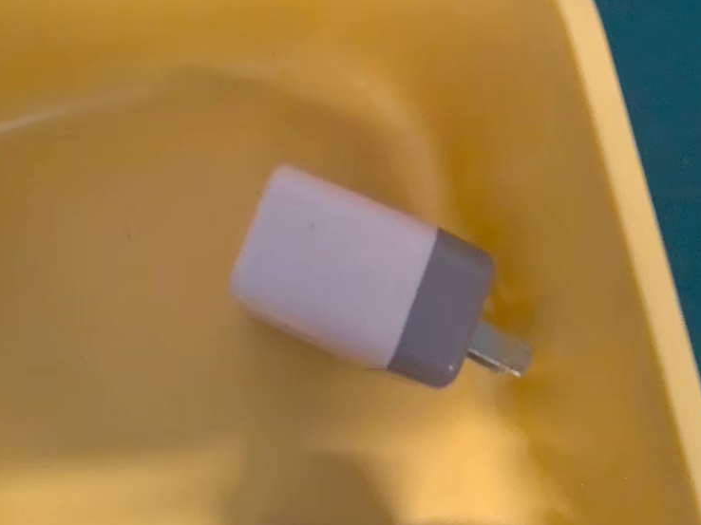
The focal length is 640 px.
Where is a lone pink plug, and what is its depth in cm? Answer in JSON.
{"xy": [358, 273], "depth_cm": 12.2}
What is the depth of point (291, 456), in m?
0.150
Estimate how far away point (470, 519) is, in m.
0.154
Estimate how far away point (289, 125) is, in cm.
15.1
